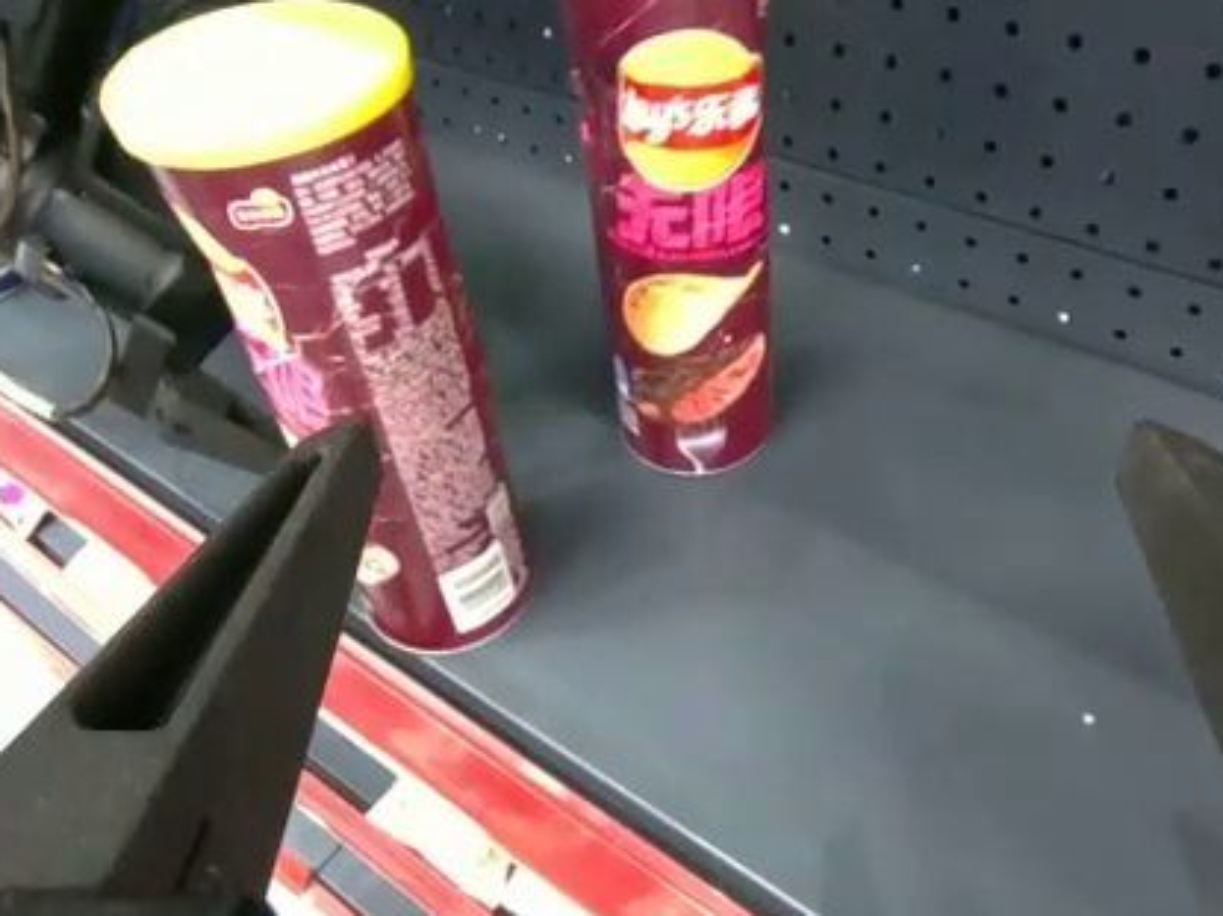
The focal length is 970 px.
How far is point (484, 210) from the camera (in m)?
0.55
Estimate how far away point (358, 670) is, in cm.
35.9
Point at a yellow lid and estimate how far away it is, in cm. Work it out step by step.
Location: (251, 83)
Endpoints: (107, 120), (407, 45)
Size in the image = sqrt((407 - 107)^2 + (120 - 45)^2) = 309 px
Real size: about 6.4 cm
Depth = focal length * real size / size in the image = 970 * 6.4 / 309 = 20.1 cm
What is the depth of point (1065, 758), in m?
0.31
